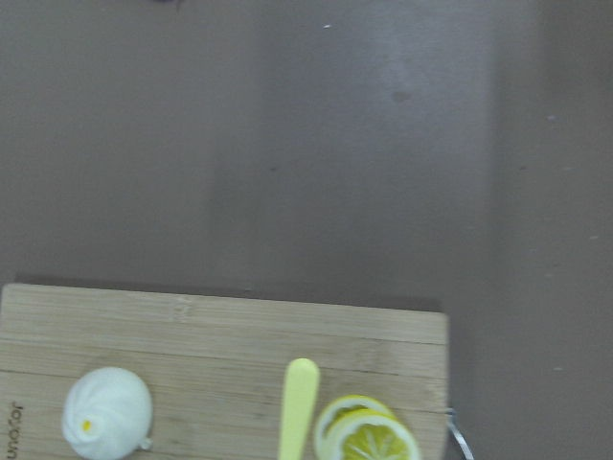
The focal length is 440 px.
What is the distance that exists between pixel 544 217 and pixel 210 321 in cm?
25.3

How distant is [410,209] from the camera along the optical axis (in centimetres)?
33.0

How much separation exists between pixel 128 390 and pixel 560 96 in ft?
1.220

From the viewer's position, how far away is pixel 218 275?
34.0cm

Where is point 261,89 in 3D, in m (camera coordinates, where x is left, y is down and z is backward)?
(0.037, -0.110, -0.352)

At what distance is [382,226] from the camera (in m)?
0.331

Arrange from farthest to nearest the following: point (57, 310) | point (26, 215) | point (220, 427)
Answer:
point (26, 215)
point (57, 310)
point (220, 427)

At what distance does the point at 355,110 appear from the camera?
0.342m

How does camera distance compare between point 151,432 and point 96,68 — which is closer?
point 151,432

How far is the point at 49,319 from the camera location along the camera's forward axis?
330mm

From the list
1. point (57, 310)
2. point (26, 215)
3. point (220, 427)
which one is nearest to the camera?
point (220, 427)

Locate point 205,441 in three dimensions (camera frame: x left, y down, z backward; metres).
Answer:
(0.071, 0.148, -0.308)

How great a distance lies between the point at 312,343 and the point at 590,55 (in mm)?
296

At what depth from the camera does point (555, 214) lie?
32.0 cm

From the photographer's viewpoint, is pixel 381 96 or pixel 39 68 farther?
pixel 39 68

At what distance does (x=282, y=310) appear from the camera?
0.314 m

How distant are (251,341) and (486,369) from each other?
167 mm

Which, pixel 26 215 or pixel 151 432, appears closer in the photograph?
pixel 151 432

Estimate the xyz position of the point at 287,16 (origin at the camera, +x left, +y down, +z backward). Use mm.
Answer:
(16, -170, -356)

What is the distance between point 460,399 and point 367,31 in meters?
0.285

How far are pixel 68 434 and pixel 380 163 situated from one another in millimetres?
282

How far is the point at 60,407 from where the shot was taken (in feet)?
1.052

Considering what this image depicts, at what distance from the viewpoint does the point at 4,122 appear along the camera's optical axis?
371 mm
